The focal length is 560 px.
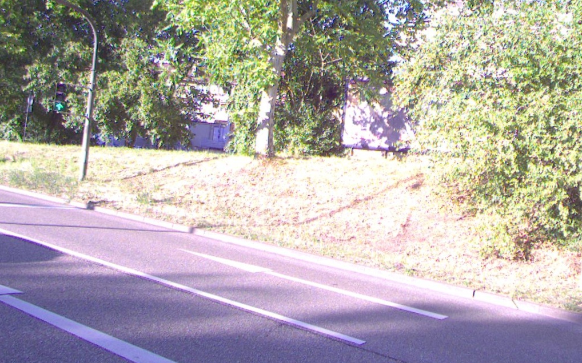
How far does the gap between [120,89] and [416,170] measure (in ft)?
62.3

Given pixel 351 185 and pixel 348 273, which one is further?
pixel 351 185

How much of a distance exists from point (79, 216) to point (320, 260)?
589 cm

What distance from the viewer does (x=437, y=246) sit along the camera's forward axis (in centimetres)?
1185

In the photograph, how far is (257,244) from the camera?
1130cm

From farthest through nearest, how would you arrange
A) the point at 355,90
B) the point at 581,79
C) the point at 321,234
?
1. the point at 355,90
2. the point at 321,234
3. the point at 581,79

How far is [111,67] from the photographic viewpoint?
3287cm

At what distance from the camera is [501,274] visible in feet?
32.4

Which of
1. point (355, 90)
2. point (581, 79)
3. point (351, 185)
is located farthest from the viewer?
point (355, 90)

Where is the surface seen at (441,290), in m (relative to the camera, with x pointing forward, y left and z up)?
(8.77, -2.40, -1.68)

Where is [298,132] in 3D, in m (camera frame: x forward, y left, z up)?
(23.40, -0.36, 1.97)

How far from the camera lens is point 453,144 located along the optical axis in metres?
11.1

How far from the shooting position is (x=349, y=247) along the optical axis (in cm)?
1169

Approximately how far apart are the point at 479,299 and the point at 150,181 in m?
13.0

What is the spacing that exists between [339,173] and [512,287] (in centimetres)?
916

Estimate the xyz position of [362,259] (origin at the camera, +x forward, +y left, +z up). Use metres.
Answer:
(10.37, -1.35, -1.39)

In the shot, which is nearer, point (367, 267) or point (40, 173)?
point (367, 267)

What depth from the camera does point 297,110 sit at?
2458 centimetres

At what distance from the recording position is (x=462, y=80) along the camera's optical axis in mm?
12038

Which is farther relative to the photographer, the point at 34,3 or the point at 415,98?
the point at 34,3

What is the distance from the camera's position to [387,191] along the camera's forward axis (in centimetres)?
1548

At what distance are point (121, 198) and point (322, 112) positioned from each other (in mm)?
11386

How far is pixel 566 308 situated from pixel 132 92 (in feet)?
86.4
